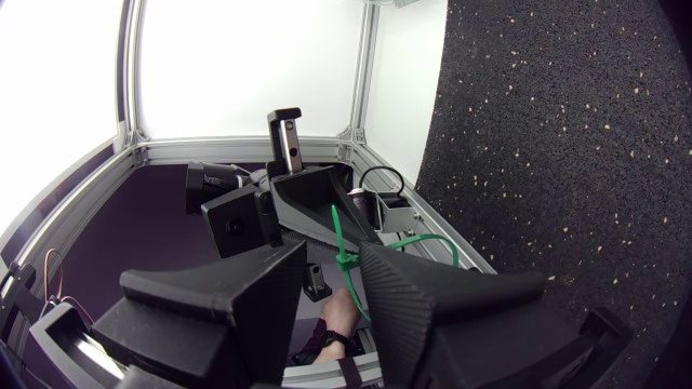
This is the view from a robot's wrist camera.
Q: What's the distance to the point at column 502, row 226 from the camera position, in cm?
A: roughly 27.7 cm
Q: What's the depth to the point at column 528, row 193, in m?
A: roughly 0.237 m
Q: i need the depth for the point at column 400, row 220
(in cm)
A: roughly 45.3 cm
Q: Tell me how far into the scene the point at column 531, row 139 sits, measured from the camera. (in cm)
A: roughly 22.8 cm
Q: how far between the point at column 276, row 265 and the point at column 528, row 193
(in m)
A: roughly 0.307 m
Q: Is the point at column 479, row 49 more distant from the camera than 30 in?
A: no
